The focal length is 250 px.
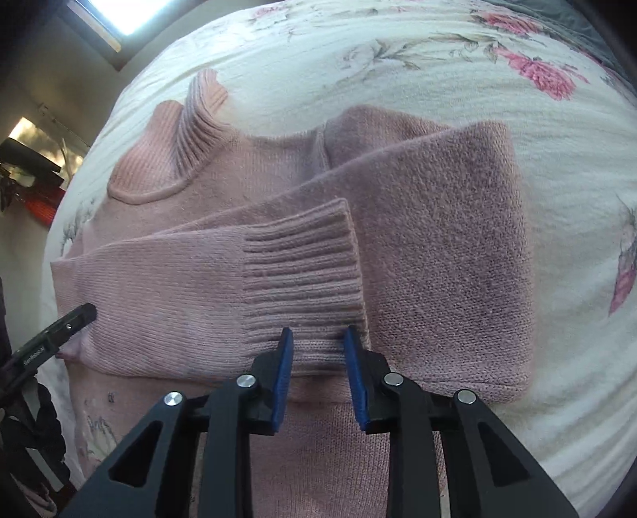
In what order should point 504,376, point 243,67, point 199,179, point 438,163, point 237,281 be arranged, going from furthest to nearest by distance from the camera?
point 243,67
point 199,179
point 237,281
point 438,163
point 504,376

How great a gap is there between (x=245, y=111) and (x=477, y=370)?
0.273 meters

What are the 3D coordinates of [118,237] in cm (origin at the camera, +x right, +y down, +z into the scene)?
(-20.5, -3.4, 18.5)

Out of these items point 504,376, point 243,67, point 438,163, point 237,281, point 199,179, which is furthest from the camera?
point 243,67

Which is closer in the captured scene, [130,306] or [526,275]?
[526,275]

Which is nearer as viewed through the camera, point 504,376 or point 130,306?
point 504,376

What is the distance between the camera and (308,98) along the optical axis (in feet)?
0.577

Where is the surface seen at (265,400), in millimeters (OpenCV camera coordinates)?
(-17, 42, 70)

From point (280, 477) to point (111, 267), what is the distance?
0.210m

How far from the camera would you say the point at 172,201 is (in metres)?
0.177

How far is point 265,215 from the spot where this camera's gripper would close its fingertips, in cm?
8.3

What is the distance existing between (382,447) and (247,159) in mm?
206

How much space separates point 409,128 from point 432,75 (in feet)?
0.291

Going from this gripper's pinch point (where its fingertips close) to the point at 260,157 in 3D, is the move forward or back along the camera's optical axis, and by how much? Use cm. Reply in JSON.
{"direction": "forward", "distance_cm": 3.7}

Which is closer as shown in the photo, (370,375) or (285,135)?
(370,375)

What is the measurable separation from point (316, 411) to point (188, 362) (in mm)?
85

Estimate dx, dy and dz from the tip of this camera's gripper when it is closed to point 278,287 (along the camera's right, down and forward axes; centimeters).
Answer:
(-2.3, -2.7, 0.4)

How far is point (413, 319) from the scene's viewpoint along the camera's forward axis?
11.1cm

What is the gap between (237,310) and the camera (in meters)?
0.138

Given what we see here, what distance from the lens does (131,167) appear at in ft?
0.627

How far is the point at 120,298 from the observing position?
0.150 meters

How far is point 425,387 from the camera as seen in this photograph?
0.332 ft

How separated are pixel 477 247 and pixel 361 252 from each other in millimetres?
59

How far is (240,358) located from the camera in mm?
128

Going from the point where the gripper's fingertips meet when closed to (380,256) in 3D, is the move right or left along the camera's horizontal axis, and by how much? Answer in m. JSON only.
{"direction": "right", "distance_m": 0.029}

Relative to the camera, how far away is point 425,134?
0.374ft

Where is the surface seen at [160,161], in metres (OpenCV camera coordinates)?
(-0.168, -0.116, 0.200)
